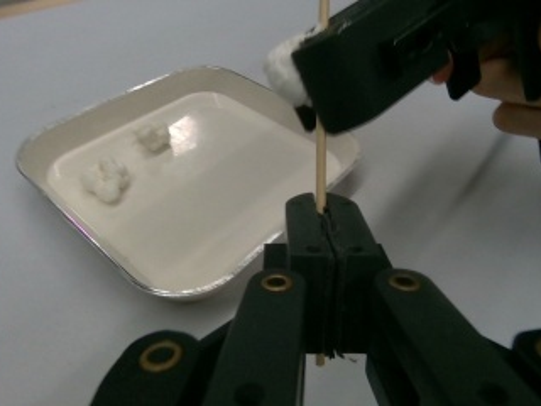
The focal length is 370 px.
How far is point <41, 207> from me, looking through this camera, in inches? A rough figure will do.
8
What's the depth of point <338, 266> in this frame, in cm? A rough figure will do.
8
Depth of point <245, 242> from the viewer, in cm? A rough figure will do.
18
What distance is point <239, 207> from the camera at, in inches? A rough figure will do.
8
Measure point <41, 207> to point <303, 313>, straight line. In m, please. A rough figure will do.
0.19
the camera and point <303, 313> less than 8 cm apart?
yes
